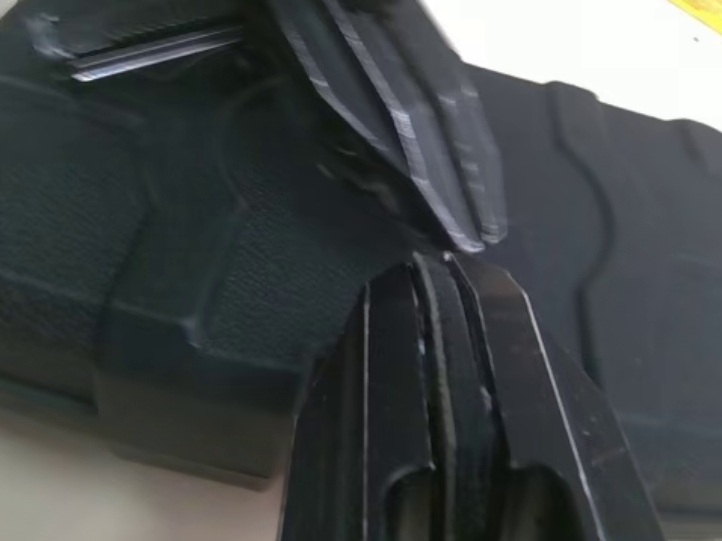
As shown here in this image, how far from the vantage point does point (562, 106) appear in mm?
182

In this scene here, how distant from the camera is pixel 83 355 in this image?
0.109 m

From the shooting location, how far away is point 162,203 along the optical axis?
12.1 centimetres

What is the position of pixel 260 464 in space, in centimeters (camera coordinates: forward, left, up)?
(12.6, 2.1, -4.0)

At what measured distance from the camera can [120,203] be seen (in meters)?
0.120

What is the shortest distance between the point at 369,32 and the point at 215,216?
0.047m

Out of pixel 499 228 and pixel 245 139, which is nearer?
pixel 499 228

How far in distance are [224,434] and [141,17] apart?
0.304 feet

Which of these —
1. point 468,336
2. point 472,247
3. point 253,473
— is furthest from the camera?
point 253,473

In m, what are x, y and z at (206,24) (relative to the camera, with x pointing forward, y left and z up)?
(0.136, 0.036, 0.057)

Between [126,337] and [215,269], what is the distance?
20 mm

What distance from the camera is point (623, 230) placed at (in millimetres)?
149

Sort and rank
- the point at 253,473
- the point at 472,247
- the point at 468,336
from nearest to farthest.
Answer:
the point at 468,336 → the point at 472,247 → the point at 253,473

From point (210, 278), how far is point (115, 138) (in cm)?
4.2

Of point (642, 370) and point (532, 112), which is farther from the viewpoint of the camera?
point (532, 112)

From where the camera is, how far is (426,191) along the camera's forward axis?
105 mm

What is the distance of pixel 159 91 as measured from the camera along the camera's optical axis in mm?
140

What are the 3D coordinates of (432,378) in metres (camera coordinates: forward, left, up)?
(0.063, -0.008, -0.011)

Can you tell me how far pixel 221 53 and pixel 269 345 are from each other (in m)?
0.077

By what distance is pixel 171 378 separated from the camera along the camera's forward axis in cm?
10.8

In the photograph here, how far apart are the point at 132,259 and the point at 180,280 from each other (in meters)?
0.010

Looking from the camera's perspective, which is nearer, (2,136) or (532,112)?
(2,136)

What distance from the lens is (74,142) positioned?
127mm
